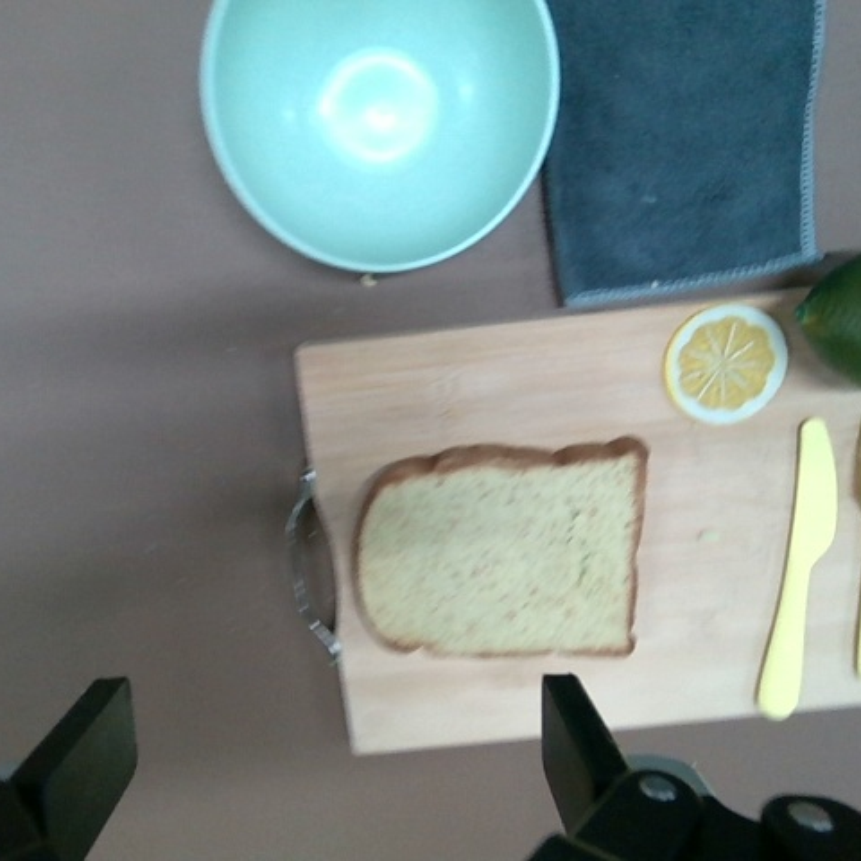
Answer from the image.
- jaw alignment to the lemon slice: right 18 cm, up 7 cm
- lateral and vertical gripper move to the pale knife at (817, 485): right 23 cm, up 1 cm
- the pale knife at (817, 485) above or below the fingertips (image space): above
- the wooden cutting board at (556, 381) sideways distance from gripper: right 10 cm
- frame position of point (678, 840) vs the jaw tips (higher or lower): lower
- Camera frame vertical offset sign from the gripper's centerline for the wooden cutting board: up
